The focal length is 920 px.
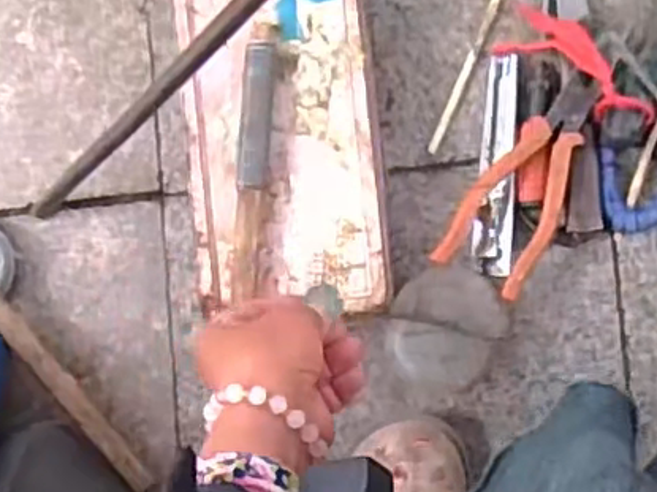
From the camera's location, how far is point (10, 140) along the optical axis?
2.074 feet

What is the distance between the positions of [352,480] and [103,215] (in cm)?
34.7

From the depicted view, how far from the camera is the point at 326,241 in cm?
54.7

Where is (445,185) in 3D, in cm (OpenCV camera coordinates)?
(7.6, -3.8, 59.0)

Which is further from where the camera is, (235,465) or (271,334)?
(271,334)

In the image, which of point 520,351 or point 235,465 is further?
point 520,351

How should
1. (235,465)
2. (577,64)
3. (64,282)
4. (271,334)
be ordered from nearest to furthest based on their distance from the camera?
1. (235,465)
2. (271,334)
3. (577,64)
4. (64,282)

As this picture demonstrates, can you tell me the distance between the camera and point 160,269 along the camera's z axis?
24.11 inches

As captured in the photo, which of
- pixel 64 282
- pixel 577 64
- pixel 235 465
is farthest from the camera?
pixel 64 282

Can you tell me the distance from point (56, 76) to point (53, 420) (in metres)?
0.23

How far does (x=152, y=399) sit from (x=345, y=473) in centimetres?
29.6

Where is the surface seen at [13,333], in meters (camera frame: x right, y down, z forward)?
(-0.203, 0.056, 0.593)

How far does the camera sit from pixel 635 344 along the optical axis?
0.55 metres

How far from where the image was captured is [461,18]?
584 mm

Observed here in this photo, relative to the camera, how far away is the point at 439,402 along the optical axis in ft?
1.88

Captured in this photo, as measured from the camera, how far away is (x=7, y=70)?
635 millimetres

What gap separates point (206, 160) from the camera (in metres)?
0.56

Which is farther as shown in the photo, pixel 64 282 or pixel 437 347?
pixel 64 282

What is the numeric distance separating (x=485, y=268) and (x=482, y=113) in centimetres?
9.9

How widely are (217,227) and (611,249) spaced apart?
0.24m

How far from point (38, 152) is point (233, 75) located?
0.524 feet

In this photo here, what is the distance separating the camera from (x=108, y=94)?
24.56 inches

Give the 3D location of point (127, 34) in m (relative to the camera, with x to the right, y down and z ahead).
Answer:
(-0.135, -0.142, 0.625)
